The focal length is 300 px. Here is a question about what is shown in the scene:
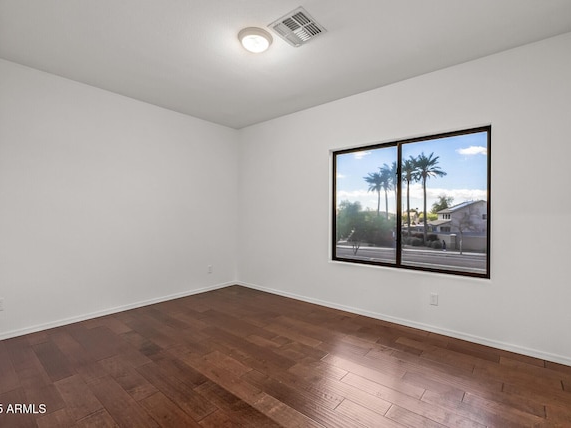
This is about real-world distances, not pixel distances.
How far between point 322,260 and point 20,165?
11.9ft

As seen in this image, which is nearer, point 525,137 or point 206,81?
point 525,137

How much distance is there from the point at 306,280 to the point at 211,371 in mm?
2154

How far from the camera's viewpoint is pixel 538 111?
2595mm

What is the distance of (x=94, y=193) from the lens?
375cm

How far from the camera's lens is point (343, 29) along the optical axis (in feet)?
8.24

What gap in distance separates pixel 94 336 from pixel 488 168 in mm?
4351

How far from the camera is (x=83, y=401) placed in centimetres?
210

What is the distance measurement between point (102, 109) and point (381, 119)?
11.3ft

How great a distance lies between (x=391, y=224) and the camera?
12.2 ft

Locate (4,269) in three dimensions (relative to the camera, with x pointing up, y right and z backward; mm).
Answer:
(-565, -2852, -3142)

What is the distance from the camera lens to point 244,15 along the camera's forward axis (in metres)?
2.37

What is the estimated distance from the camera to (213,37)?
8.72 ft

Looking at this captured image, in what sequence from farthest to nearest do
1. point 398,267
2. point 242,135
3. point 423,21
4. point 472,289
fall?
point 242,135
point 398,267
point 472,289
point 423,21

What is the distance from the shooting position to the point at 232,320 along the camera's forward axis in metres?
3.62

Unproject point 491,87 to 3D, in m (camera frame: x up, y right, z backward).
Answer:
(1.22, 2.00, -2.84)

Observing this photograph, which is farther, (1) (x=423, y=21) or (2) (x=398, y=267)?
(2) (x=398, y=267)

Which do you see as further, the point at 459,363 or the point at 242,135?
the point at 242,135

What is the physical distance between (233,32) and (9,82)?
2.45 metres

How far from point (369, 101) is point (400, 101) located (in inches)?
16.1

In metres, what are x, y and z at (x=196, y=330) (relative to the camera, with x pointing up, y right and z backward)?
(-1.28, -0.97, -3.33)

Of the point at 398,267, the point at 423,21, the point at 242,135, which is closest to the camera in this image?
the point at 423,21

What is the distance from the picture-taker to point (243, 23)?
2472mm
